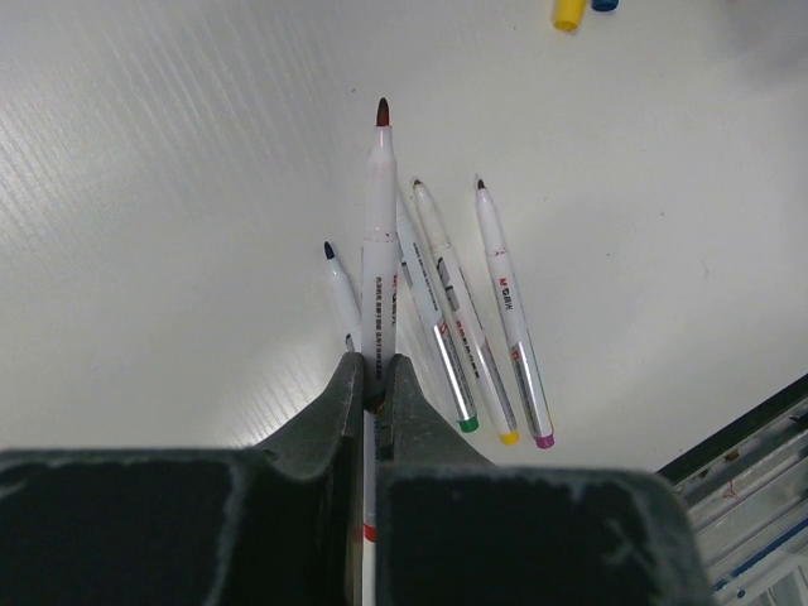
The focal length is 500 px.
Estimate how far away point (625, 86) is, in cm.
23.0
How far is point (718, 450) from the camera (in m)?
0.28
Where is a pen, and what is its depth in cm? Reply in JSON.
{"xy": [523, 359], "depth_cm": 23.0}
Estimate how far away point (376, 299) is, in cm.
13.4
